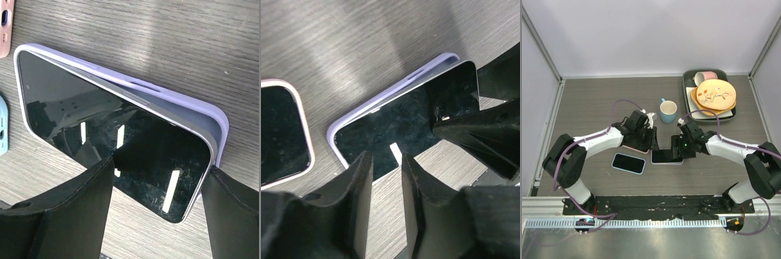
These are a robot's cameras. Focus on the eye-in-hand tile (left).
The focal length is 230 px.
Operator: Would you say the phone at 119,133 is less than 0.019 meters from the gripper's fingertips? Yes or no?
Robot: No
